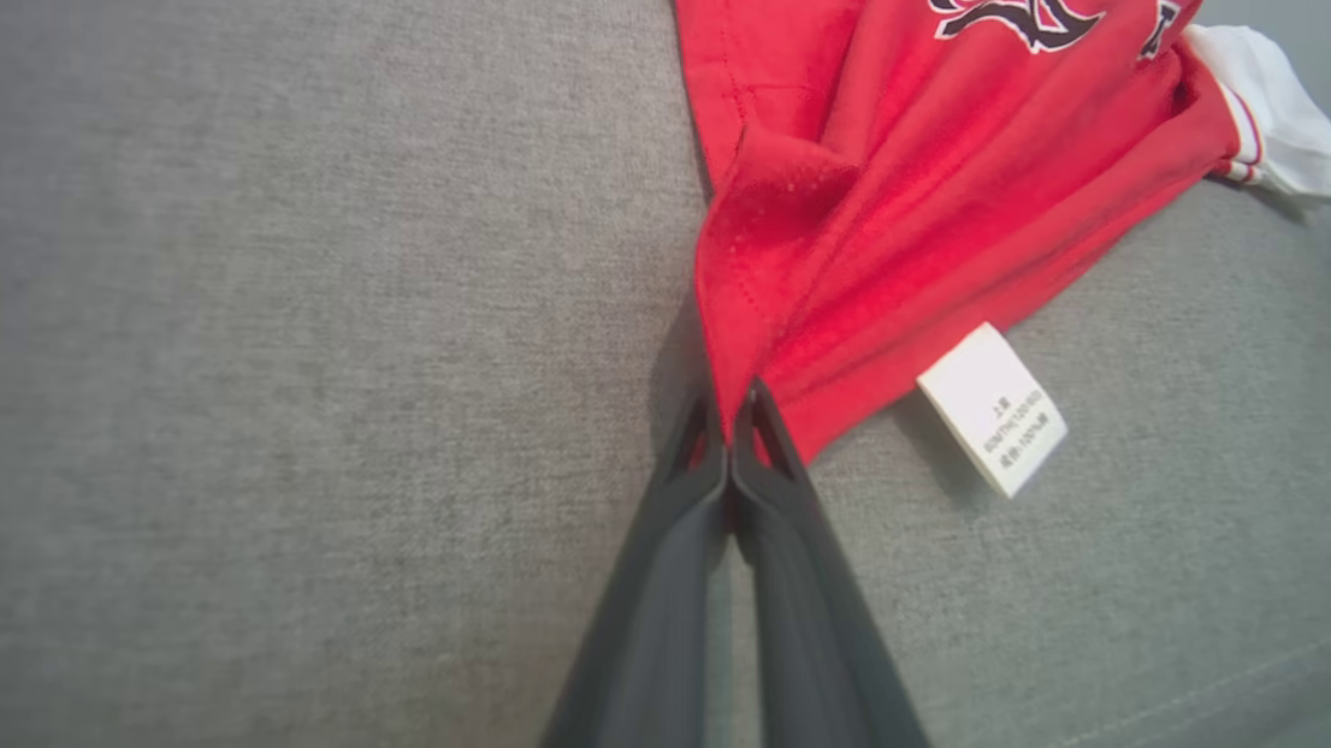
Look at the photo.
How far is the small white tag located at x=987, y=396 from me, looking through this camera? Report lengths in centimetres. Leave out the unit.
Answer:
13
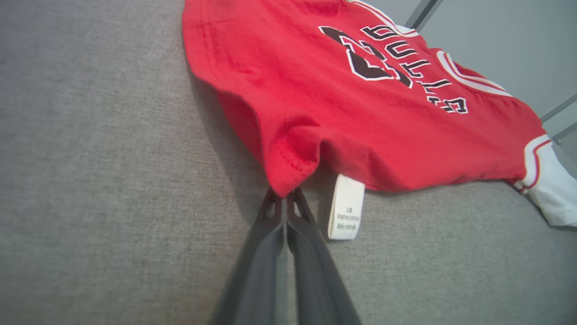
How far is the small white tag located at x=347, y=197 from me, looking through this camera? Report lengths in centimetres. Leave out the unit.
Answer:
12
